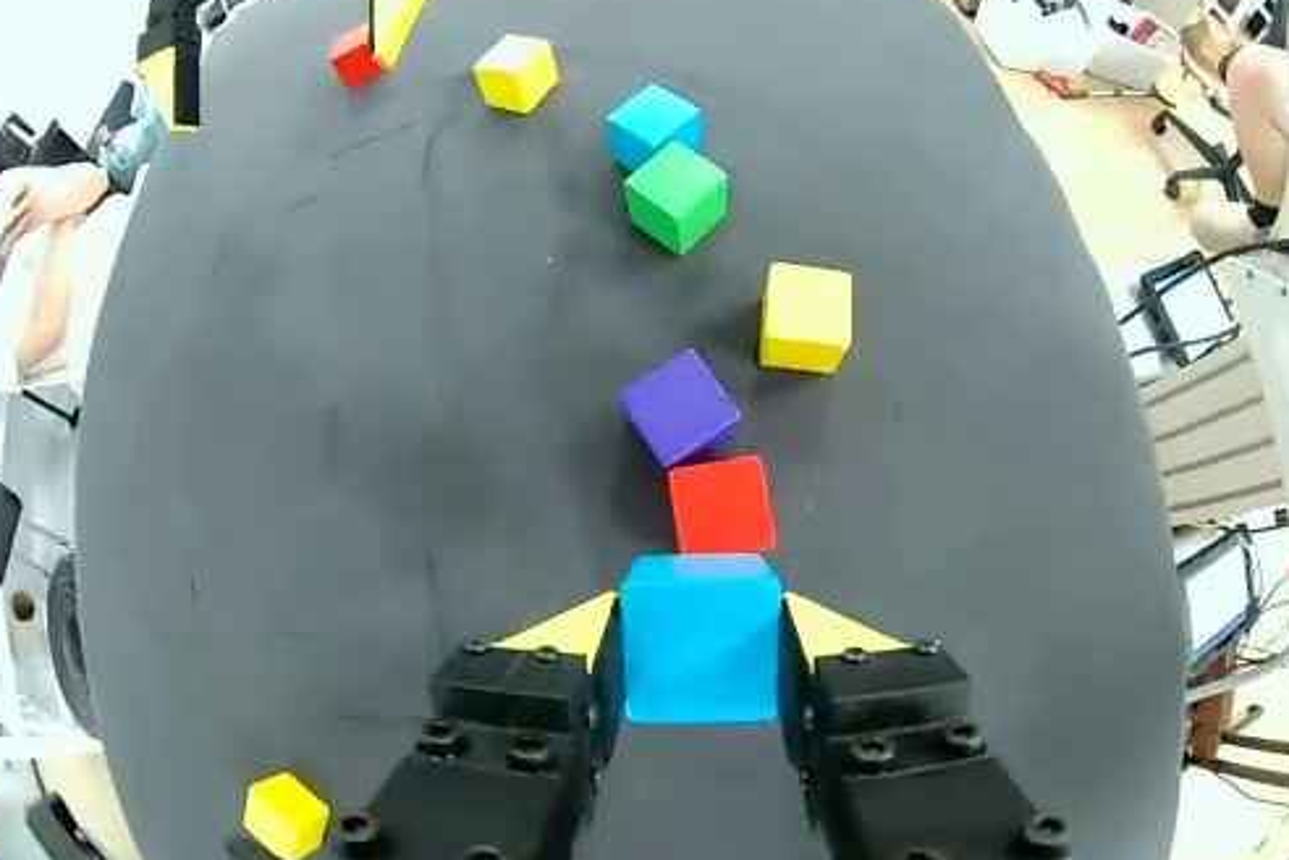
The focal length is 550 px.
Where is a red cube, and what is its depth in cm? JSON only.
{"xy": [721, 507], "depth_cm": 17.0}
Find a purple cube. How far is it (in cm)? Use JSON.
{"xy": [679, 407], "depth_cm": 18.0}
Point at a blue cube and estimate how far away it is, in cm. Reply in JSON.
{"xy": [700, 635], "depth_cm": 9.8}
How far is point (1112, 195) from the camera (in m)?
1.15
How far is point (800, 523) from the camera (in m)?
0.20
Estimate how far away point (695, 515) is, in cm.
17.0
